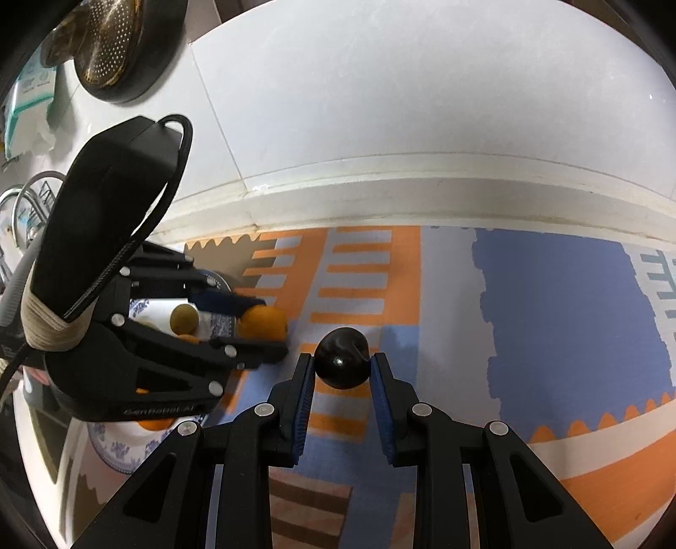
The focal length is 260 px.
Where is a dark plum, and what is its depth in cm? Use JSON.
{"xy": [342, 363], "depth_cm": 11.4}
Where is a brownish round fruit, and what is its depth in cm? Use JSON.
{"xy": [184, 319], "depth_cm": 19.0}
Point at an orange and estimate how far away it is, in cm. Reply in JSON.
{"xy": [264, 323], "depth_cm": 16.5}
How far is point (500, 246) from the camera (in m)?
0.19
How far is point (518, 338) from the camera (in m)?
0.14
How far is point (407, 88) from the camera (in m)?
0.17
